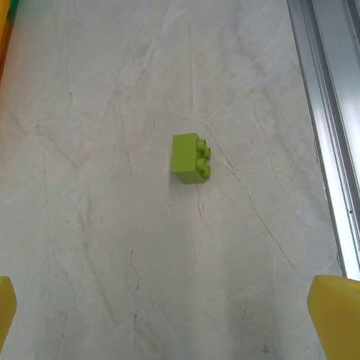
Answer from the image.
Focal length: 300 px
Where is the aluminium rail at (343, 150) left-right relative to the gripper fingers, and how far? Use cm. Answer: 13.4 centimeters to the right.
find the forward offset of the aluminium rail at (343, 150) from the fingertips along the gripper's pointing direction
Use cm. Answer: 13.2 centimeters.
